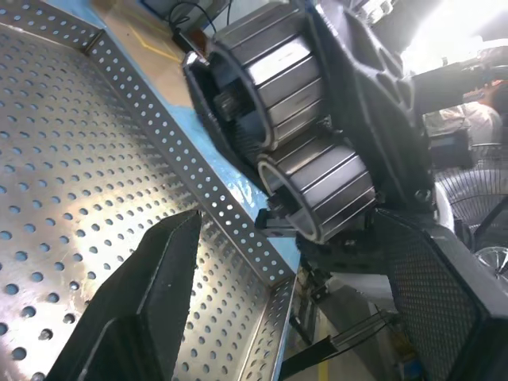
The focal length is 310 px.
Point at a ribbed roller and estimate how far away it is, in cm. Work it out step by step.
Position in the image: (263, 65)
Opposite edges: (247, 15), (282, 144)
Size in the image = √((282 − 247)² + (144 − 15)²) = 134 px
Actual size ≈ 3.5 cm
Depth = focal length × actual size ÷ size in the image = 310 × 3.5 ÷ 134 = 8.1 cm
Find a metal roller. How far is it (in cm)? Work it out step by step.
Position in the image: (318, 182)
Opposite edges: (288, 143), (347, 224)
Size in the image = √((347 − 288)² + (224 − 143)²) = 100 px
Actual size ≈ 3.1 cm
Depth = focal length × actual size ÷ size in the image = 310 × 3.1 ÷ 100 = 9.6 cm
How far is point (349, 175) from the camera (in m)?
0.091
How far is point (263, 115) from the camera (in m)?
0.079
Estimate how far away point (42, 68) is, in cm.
28.9
